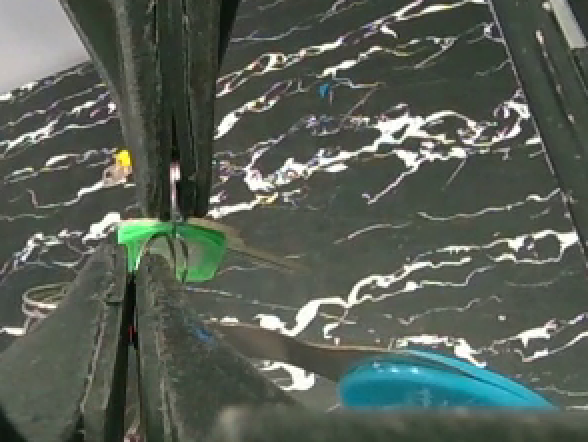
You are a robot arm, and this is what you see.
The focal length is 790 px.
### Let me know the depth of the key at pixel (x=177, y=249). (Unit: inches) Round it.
Approx. 6 inches

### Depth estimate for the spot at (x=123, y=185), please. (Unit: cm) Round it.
Approx. 70 centimetres

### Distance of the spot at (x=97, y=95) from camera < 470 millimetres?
No

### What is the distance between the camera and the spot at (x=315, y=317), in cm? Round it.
Approx. 54 centimetres

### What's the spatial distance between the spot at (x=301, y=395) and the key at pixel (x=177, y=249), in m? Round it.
Approx. 0.07 metres

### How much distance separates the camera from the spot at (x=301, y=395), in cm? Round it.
Approx. 8 centimetres

